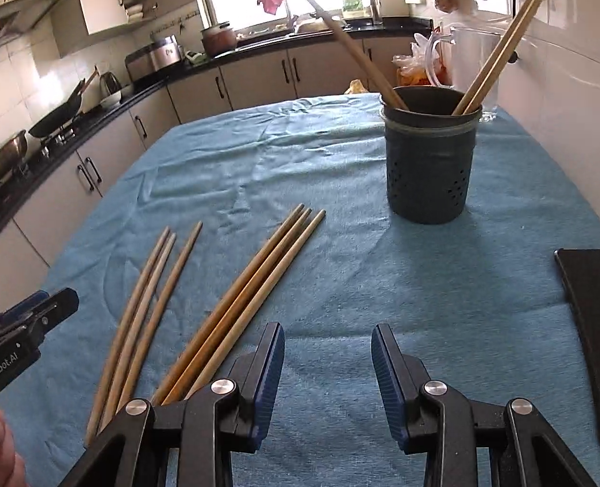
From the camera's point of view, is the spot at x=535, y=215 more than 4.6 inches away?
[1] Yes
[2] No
1
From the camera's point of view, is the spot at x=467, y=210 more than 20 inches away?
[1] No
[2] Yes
1
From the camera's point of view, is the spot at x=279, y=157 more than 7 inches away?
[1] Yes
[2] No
1
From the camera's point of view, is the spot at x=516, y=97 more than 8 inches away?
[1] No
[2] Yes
2
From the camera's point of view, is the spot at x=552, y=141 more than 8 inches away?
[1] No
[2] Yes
2
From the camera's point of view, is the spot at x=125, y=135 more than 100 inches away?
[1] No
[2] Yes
1
